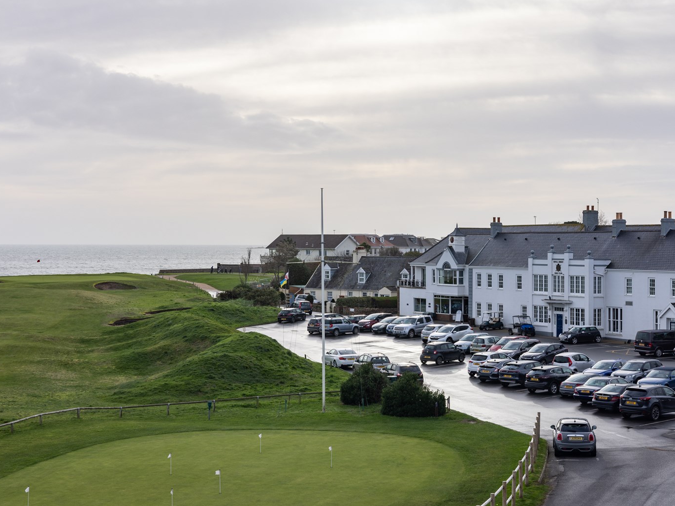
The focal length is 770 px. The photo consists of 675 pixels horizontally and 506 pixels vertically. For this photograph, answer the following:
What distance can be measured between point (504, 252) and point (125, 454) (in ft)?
180

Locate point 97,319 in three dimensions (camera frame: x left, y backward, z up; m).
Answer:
(23.30, -75.60, -6.44)

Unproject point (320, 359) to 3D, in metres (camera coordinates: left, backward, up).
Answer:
(1.25, -58.18, -8.03)

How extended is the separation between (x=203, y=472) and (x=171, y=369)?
24981 mm

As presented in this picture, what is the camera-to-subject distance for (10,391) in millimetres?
45061

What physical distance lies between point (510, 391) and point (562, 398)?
3475 mm

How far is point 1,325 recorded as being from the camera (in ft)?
223

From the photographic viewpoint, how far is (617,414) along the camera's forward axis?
3704 centimetres

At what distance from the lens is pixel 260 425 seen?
3519 cm

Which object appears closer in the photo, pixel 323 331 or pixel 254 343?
pixel 323 331

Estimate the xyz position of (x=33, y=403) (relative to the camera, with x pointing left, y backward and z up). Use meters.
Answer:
(16.46, -42.22, -8.14)

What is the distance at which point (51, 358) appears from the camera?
55469 millimetres

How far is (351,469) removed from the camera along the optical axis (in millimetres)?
26353

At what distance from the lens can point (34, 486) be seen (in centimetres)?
2544

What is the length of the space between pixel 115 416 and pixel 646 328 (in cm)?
4347

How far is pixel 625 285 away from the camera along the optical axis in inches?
2558

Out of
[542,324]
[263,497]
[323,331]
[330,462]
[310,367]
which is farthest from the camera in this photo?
[542,324]

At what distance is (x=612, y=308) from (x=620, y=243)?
620 centimetres

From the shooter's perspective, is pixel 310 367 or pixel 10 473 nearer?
pixel 10 473

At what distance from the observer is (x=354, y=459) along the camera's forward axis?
27.9 metres

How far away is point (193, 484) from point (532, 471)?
438 inches

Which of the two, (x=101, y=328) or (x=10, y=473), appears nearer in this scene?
(x=10, y=473)

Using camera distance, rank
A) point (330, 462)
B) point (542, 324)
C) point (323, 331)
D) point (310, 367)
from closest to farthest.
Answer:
1. point (330, 462)
2. point (323, 331)
3. point (310, 367)
4. point (542, 324)
